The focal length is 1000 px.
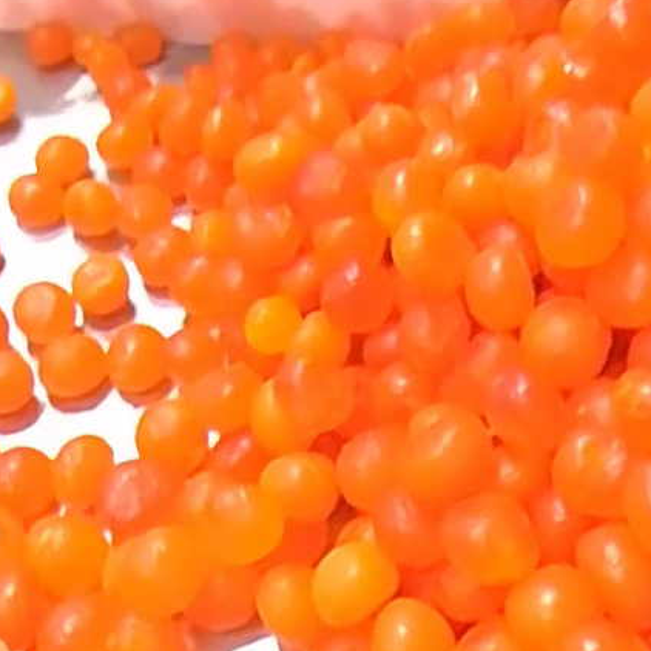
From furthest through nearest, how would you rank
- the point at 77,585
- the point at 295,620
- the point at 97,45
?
the point at 97,45 → the point at 77,585 → the point at 295,620

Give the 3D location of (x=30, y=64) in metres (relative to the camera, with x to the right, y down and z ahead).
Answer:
(-0.200, -0.177, 0.658)

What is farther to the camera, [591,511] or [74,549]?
[74,549]

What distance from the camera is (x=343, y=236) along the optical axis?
0.422m

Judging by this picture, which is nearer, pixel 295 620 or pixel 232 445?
pixel 295 620

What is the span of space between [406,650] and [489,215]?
166 millimetres

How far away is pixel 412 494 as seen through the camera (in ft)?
1.167

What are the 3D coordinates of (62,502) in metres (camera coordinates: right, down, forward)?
(-0.111, 0.074, 0.424)

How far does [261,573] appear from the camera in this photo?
0.381 meters

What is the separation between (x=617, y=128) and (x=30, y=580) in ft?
0.924

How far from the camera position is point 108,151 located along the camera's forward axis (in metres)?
0.561

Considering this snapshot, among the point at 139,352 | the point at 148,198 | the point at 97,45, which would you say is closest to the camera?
the point at 139,352

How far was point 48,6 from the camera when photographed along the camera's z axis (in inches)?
26.01

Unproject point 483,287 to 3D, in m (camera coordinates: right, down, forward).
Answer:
(0.058, -0.014, 0.373)

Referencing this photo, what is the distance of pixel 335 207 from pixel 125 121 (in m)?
0.199

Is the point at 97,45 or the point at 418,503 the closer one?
the point at 418,503

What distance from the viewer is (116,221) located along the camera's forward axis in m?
0.530

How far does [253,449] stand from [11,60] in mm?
389

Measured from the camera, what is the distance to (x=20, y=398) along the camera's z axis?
458mm

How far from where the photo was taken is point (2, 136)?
60.6 cm

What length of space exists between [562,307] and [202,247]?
7.37 inches

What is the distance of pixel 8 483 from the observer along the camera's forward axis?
42.3 cm

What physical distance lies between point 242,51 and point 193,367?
23.6 cm
